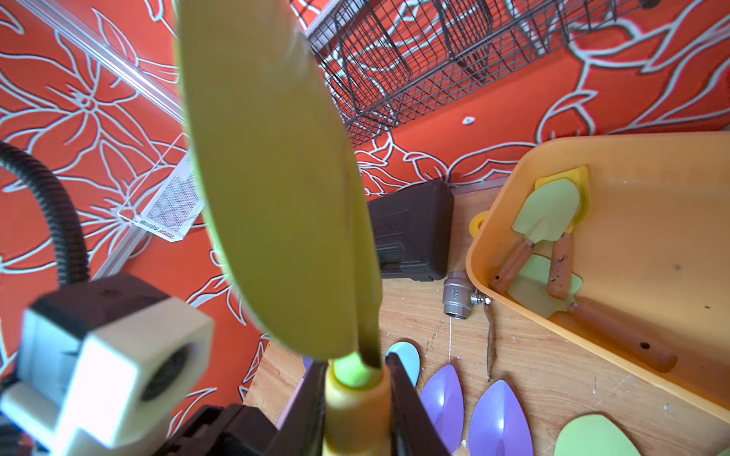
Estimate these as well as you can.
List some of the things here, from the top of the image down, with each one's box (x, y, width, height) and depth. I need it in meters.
- yellow plastic object: [535, 165, 56, 69]; 0.378 m
- black plastic case: [368, 180, 86, 101]; 0.506 m
- yellow plastic object: [469, 211, 20, 27]; 0.462 m
- yellow plastic object: [322, 363, 69, 93]; 0.070 m
- purple scoop: [420, 364, 44, 89]; 0.368 m
- purple scoop: [468, 380, 66, 76]; 0.311 m

